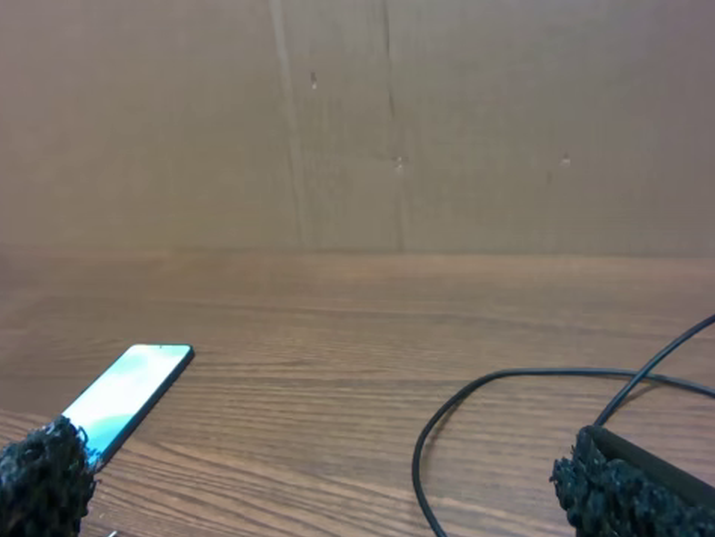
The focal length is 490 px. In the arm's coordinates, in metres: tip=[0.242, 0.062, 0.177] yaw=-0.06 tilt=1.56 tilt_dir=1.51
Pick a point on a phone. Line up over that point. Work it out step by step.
Phone: at (107, 412)
Where the gripper would land: below the picture
Error right in the picture ≈ -0.218 m
Error up in the picture ≈ 0.248 m
Picture right, in the arm's axes = (cos(yaw), sin(yaw)) = (cos(-0.06), sin(-0.06)) = (0.998, -0.060)
Picture up, in the arm's axes = (-sin(yaw), cos(yaw)) = (0.060, 0.998)
Move = error right × picture right + error up × picture up = -0.218 × (0.998, -0.060) + 0.248 × (0.060, 0.998) = (-0.203, 0.261) m
Target = tip + move = (0.242, 0.062) + (-0.203, 0.261) = (0.039, 0.323) m
Distance to move = √((-0.203)² + 0.261²) = 0.331 m
Lined up before moving (within 0.02 m)? 0.331 ≥ 0.02, so no
